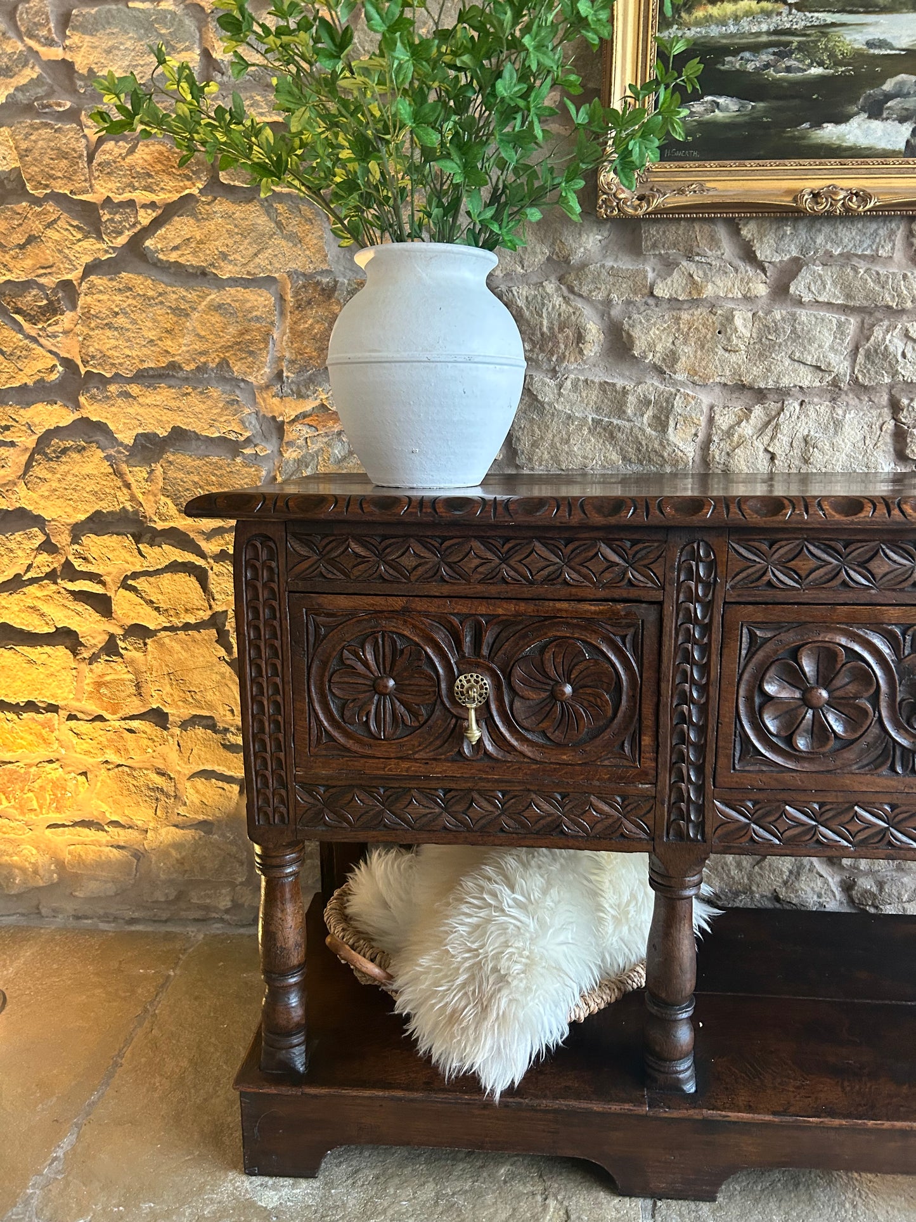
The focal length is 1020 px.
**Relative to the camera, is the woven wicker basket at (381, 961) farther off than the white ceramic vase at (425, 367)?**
Yes

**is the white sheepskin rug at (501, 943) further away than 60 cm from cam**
Yes

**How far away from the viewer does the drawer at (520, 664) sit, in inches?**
I'd say 47.3 in.

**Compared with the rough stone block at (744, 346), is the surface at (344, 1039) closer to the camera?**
Yes

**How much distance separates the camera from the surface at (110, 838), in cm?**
Maybe 186.3 cm.

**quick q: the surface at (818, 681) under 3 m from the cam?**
Yes

